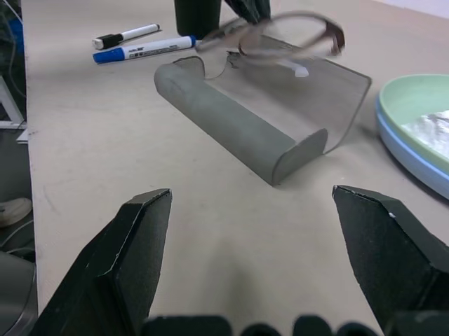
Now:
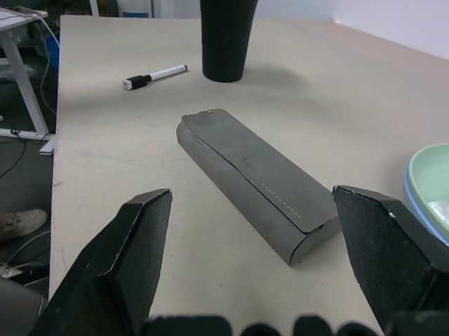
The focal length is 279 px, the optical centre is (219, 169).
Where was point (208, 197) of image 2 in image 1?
[189, 135]
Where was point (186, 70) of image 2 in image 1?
[158, 29]
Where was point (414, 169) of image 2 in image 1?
[387, 95]
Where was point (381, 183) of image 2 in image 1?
[357, 115]
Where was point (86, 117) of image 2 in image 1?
[58, 76]
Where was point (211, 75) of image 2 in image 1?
[184, 29]
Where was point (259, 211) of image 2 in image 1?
[240, 138]
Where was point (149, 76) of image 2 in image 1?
[120, 35]
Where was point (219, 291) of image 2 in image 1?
[205, 211]
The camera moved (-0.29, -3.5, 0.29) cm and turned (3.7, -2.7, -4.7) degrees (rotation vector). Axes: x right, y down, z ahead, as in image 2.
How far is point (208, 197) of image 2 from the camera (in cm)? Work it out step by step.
Same point in image 1: (189, 135)
Lens distortion: small
Corrected for the turn = (189, 135) rotated by (-3.7, 2.7, 4.7) degrees = (204, 151)
Parallax in y = 151 - 197 = -46 px
Pixels from centre = 151 - 169 = -18 px
Depth = (focal length * move down - pixels from centre * move ahead) / parallax = (279 * (-3.5) - (-18) * 0.29) / (-46) = (-976.5 - (-5.22)) / (-46) = -971.28 / (-46) = 21.1 cm
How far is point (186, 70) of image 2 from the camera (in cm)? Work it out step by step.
Same point in image 1: (158, 29)
Lens distortion: small
Corrected for the turn = (158, 29) rotated by (-3.7, 2.7, 4.7) degrees = (184, 48)
Parallax in y = 48 - 70 = -22 px
Pixels from centre = 48 - 169 = -121 px
Depth = (focal length * move down - pixels from centre * move ahead) / parallax = (279 * (-3.5) - (-121) * 0.29) / (-22) = (-976.5 - (-35.09)) / (-22) = -941.41 / (-22) = 42.8 cm
